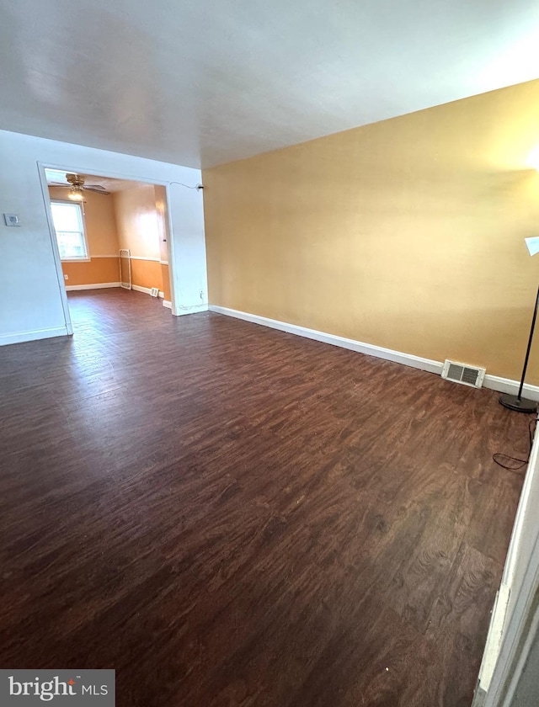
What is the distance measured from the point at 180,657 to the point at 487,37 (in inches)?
138

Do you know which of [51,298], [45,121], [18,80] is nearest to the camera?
[18,80]

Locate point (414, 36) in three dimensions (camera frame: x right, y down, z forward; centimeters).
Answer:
(90, -195, 194)

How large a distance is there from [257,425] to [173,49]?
103 inches

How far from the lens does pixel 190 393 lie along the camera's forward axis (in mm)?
2859

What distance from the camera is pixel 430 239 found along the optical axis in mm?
3105

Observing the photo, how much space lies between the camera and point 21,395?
281cm

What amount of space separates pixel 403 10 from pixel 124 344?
403cm

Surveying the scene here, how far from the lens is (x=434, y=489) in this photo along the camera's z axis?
1.77 meters

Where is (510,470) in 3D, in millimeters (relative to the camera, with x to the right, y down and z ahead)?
(1465, 713, 1911)

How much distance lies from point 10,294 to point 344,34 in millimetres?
4530

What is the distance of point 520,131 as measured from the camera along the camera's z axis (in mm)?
2502

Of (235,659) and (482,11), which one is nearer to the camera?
(235,659)

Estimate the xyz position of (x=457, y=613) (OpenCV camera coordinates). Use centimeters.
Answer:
(70, 97, 117)

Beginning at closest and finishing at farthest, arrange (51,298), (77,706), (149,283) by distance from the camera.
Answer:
(77,706), (51,298), (149,283)

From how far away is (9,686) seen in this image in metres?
0.96

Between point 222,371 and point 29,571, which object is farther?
point 222,371

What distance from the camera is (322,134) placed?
3.63m

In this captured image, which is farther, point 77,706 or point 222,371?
point 222,371

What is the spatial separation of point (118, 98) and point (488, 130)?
127 inches

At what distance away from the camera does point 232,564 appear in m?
1.34

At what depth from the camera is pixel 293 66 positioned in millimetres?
2266

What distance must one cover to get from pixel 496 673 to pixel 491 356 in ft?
9.27
